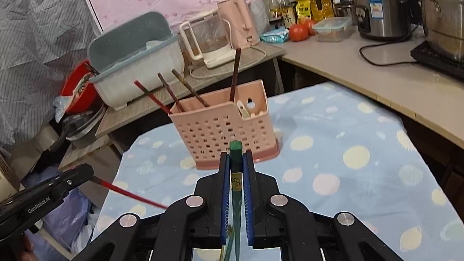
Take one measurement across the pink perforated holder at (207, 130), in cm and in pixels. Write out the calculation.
Real size ≈ 18.2 cm
Edge pixels: (182, 140), (270, 117)
Apparent size = sqrt((270 - 182)^2 + (140 - 117)^2) = 91 px
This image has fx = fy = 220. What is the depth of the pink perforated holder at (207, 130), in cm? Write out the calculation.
Distance from the camera = focal length * real size / apparent size = 220 * 18.2 / 91 = 44.0 cm
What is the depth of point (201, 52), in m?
0.914
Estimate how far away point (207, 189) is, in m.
0.087
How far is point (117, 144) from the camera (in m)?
0.788
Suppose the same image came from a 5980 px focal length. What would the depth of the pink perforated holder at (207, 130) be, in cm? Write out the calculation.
Distance from the camera = focal length * real size / apparent size = 5980 * 18.2 / 91 = 1196.0 cm
